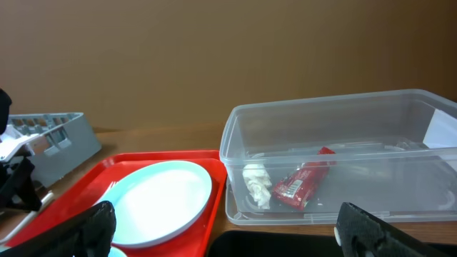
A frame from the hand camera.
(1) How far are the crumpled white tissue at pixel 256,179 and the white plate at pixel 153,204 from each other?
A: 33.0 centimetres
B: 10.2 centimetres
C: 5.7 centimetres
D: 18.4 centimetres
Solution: D
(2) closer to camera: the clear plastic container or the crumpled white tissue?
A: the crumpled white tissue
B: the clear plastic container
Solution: B
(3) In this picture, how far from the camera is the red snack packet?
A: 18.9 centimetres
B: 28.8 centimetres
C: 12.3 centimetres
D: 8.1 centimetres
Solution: B
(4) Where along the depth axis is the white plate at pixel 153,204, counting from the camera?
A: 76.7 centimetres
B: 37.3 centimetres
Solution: B
